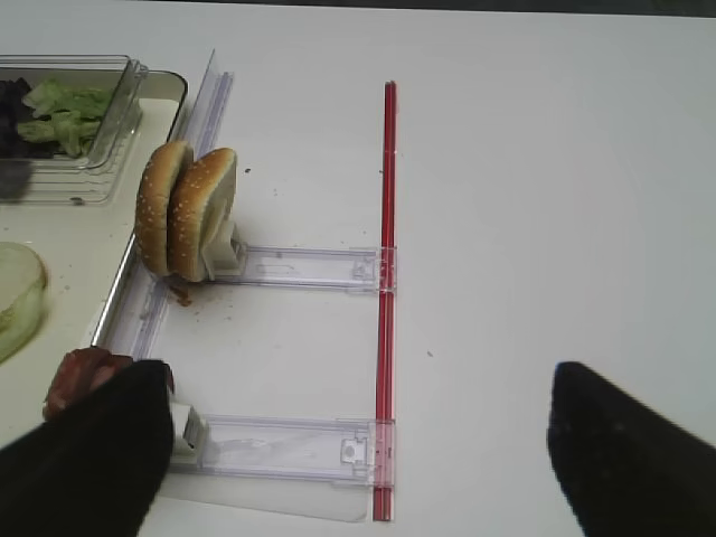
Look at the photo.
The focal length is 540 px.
Operator: How far do I shift left or right to line up with the red strip?
Robot: right 0.7 inches
Operator: What is the depth gap between the gripper fingertips and the red strip, along the approach direction only?
Robot: 7.9 inches
